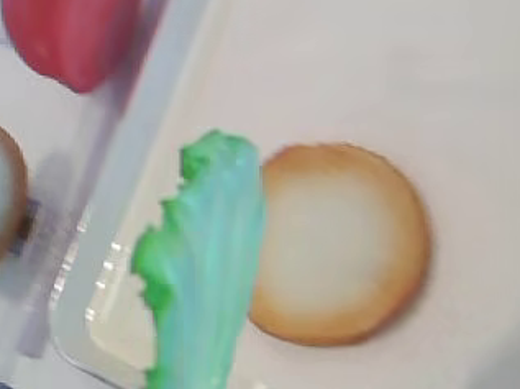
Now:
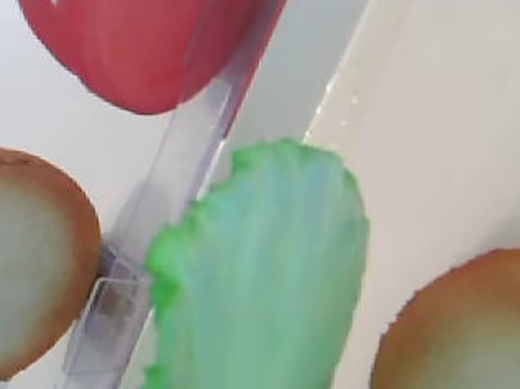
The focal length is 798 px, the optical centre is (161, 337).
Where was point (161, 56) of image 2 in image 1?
[89, 58]
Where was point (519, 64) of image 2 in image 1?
[283, 63]
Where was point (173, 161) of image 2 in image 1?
[73, 138]
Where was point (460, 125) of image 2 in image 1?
[257, 95]
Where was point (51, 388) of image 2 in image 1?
out of view
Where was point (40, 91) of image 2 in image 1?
out of view
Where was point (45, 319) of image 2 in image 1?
out of view
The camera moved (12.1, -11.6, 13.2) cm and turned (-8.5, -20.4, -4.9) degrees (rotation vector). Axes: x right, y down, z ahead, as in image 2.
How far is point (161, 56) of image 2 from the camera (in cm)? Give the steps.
Match in image 1: (89, 58)
Lens distortion: small
With the camera's turn undone = (89, 58) rotated by (8.5, 20.4, 4.9) degrees = (417, -91)
Shift in x = 417 - 161 = 256 px
Pixels from centre = 417 - 161 = 256 px
Depth = (focal length * move right - pixels from centre * move ahead) / shift = (798 * 12.1 - 256 * 13.2) / 256 = (9655.8 - 3379.2) / 256 = 6276.6 / 256 = 24.5 cm
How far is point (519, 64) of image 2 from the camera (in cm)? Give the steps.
Match in image 1: (283, 63)
Lens distortion: small
With the camera's turn undone = (283, 63) rotated by (8.5, 20.4, 4.9) degrees = (663, -102)
Shift in y = -102 - 64 = -166 px
Pixels from centre = -102 - 337 = -439 px
Depth = (focal length * move down - pixels from centre * move ahead) / shift = (798 * (-11.6) - (-439) * 13.2) / (-166) = (-9256.8 - (-5794.8)) / (-166) = -3462 / (-166) = 20.9 cm
